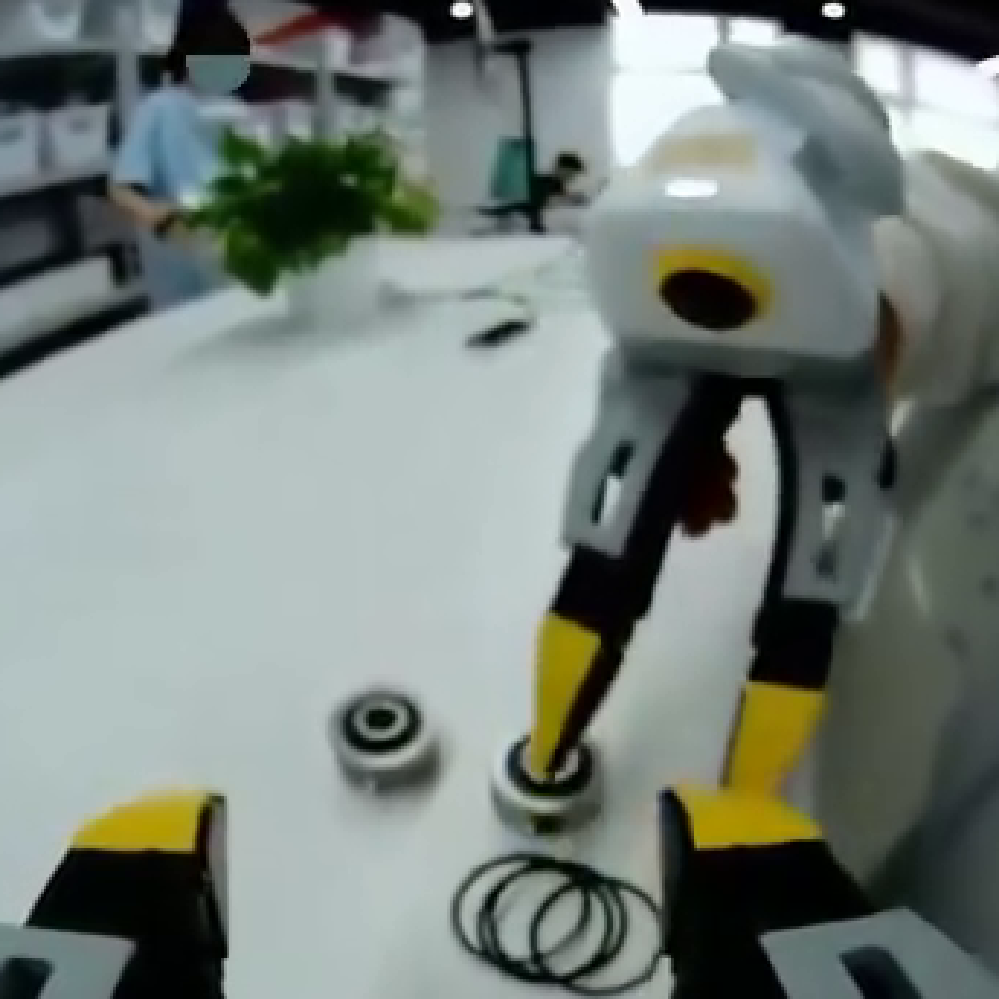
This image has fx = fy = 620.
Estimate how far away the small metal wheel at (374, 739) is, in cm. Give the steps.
Actual size ≈ 3.9 cm
Edges: (332, 739), (437, 739)
Apparent size = 437 - 332 = 105 px
Distance = focal length · actual size / apparent size = 620 · 3.9 / 105 = 23.0 cm
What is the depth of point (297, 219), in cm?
76.4
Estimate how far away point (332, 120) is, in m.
3.166
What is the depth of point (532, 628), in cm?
29.1
